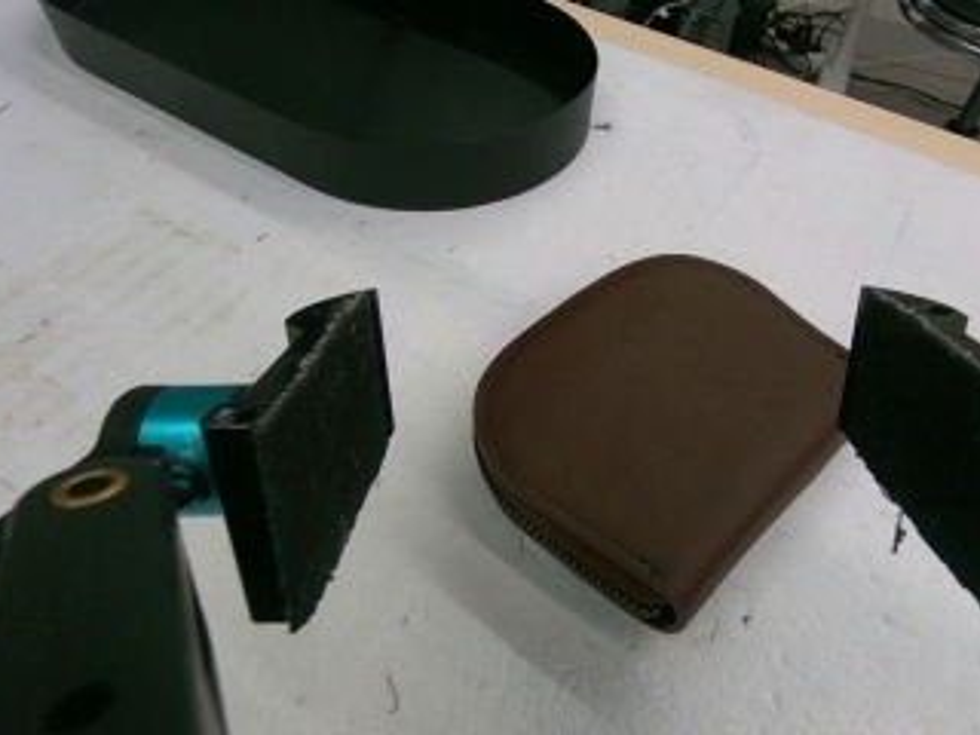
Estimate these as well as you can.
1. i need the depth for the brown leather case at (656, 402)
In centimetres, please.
17.9 cm from the camera.
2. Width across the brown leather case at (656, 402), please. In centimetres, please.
Somewhere near 8.3 cm.
